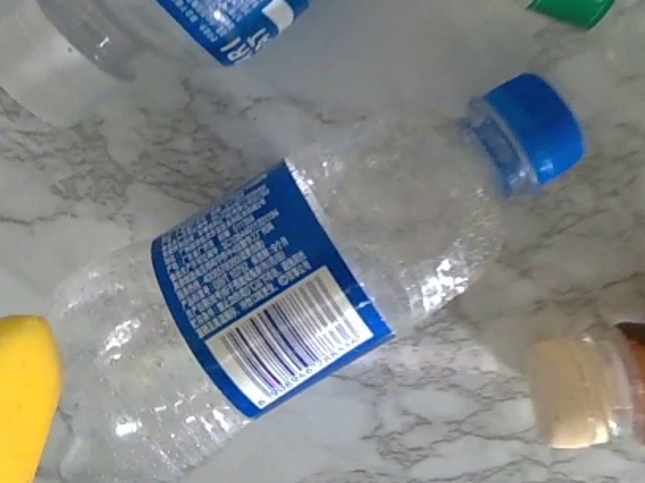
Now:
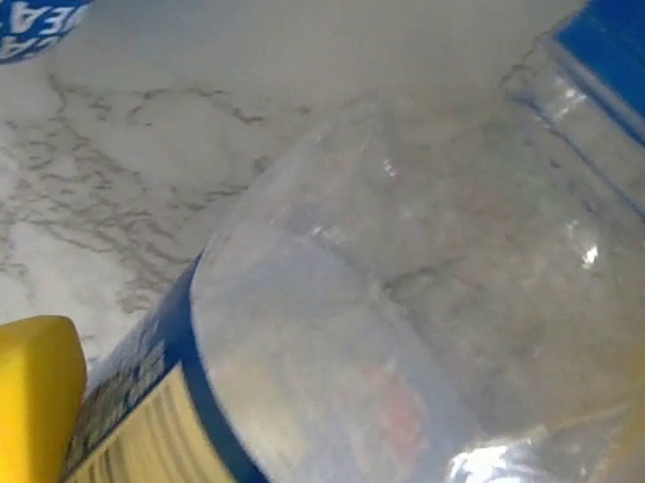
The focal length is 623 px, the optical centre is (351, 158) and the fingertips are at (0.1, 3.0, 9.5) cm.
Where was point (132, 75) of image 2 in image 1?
[249, 85]
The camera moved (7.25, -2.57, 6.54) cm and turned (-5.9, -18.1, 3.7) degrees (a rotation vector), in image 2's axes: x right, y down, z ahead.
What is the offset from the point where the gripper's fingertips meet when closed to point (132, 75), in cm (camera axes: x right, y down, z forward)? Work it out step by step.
Match in image 1: (249, 85)
Lens distortion: small
Without the rotation = (249, 85) rotated by (5.9, 18.1, -3.7) degrees = (441, 19)
Parallax in x = 441 - 132 = 309 px
Pixels from centre = 441 - 351 = 90 px
Depth = (focal length * move right - pixels from centre * move ahead) / parallax = (623 * 7.25 - 90 * 6.54) / 309 = (4516.75 - 588.6) / 309 = 3928.15 / 309 = 12.7 cm
Right of the camera = (x - centre x) * depth / focal length = (132 - 351) * 12.7 / 623 = -4.5 cm
Down from the camera = (y - centre y) * depth / focal length = (75 - 158) * 12.7 / 623 = -1.7 cm
Offset = (right, down, depth) - fingertips = (-4.5, -1.7, 12.7) - (0.1, 3.0, 9.5) = (-4.6, -4.7, 3.2) cm
If I closed now, would that point be between the fingertips? no
